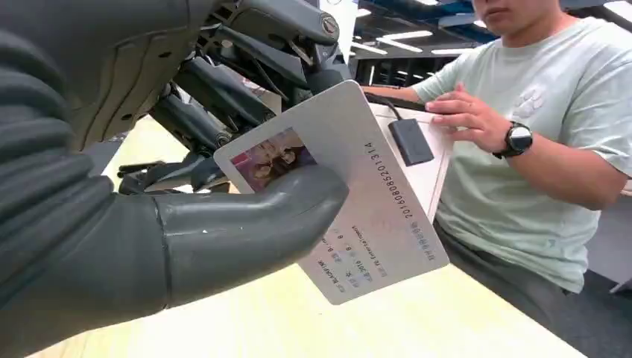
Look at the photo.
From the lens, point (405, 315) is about 15.6 inches away.
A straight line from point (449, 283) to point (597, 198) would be 10.7 inches long.
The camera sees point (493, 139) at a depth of 19.4 inches.
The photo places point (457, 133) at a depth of 20.2 inches.
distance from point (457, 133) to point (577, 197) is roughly 8.4 inches
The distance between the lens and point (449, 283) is 19.2 inches.
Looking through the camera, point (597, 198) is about 19.7 inches away.
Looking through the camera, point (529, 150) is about 19.4 inches away.
